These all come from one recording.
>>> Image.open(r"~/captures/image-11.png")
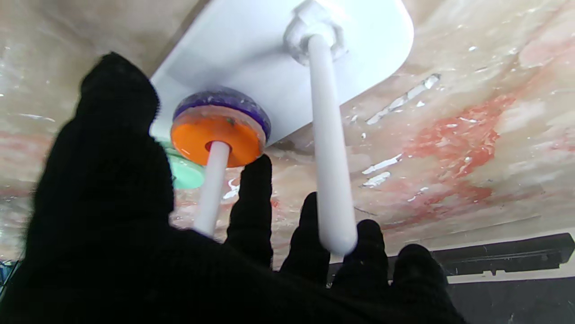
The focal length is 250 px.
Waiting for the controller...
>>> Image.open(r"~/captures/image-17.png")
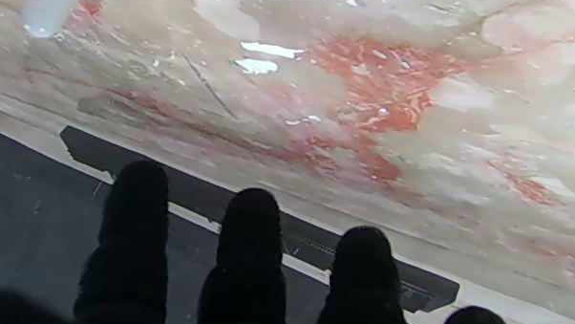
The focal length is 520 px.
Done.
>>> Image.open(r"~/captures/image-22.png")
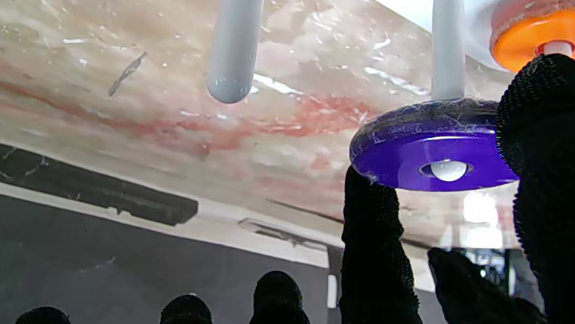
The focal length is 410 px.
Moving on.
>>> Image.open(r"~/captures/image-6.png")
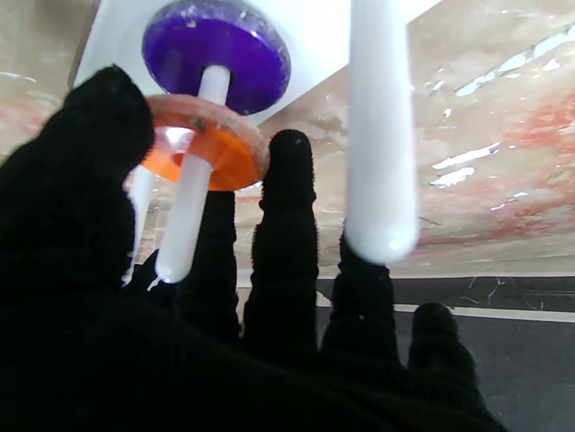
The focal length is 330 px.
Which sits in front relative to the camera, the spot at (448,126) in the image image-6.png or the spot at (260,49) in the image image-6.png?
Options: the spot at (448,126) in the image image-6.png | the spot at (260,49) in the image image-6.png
the spot at (260,49) in the image image-6.png
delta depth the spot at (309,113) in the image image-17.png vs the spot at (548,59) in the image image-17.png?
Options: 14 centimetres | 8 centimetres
14 centimetres
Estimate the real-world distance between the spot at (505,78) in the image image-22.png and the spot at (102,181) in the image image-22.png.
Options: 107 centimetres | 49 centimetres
49 centimetres
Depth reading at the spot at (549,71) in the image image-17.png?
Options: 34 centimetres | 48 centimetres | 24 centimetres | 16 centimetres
24 centimetres
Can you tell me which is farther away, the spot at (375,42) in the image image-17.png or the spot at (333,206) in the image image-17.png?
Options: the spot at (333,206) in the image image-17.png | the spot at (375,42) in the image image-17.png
the spot at (333,206) in the image image-17.png
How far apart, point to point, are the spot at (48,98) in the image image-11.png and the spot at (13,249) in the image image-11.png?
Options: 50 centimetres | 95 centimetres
50 centimetres
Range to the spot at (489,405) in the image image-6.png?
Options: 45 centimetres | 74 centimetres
45 centimetres
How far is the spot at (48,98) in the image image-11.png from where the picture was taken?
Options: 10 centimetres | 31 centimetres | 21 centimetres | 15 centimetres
15 centimetres
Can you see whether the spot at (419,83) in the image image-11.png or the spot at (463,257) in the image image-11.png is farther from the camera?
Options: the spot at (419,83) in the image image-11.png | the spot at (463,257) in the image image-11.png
the spot at (463,257) in the image image-11.png
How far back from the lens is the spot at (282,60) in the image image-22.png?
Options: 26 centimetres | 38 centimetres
26 centimetres
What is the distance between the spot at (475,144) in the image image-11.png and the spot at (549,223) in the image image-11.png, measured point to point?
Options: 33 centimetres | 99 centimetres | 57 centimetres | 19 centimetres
33 centimetres
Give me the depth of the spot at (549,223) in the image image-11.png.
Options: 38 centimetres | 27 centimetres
38 centimetres
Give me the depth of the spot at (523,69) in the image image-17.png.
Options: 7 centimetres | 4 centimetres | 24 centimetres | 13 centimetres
24 centimetres
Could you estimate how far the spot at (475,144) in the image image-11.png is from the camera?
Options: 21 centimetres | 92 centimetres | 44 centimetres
21 centimetres
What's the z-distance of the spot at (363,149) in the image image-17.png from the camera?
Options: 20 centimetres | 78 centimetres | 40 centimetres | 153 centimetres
40 centimetres
